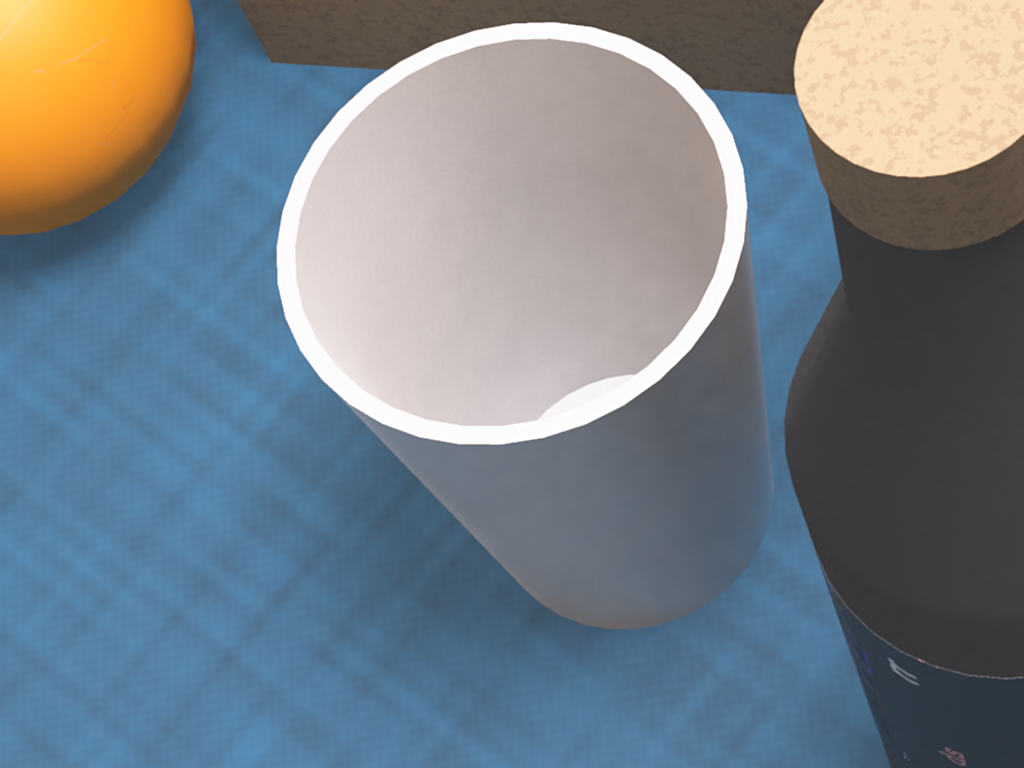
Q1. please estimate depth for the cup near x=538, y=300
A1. Roughly 22.7 inches

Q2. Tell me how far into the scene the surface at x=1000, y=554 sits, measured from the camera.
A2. Roughly 16.1 inches

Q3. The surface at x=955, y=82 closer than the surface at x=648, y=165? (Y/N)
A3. Y

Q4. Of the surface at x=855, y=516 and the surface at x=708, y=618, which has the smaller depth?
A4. The surface at x=855, y=516

